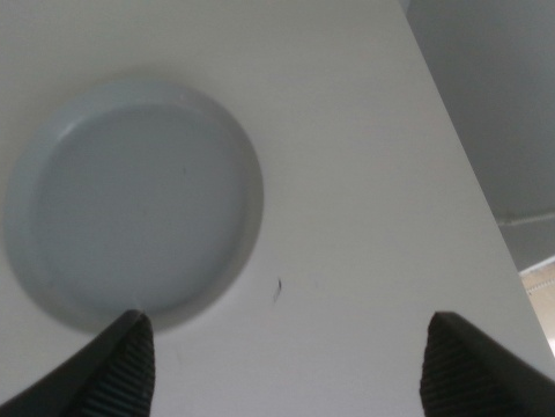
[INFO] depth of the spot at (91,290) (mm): 373
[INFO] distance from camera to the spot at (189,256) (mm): 377
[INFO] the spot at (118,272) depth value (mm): 377
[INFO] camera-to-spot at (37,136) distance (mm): 397
